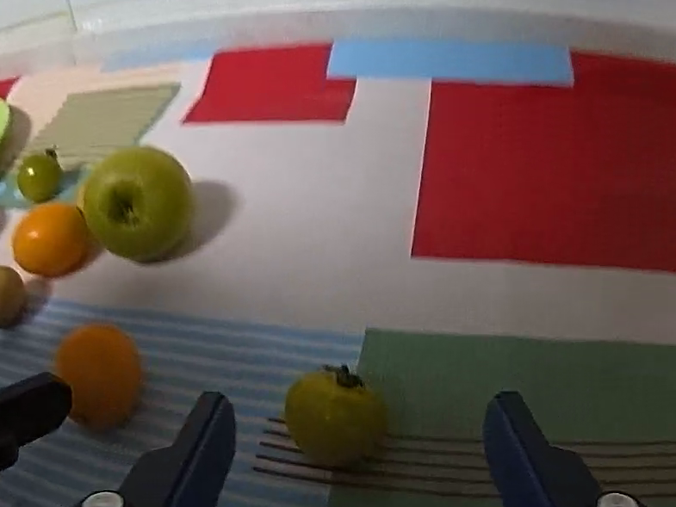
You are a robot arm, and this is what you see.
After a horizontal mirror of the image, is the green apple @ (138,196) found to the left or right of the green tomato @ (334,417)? Right
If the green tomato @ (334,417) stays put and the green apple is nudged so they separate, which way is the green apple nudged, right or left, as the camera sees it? Left
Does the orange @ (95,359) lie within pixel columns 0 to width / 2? Yes
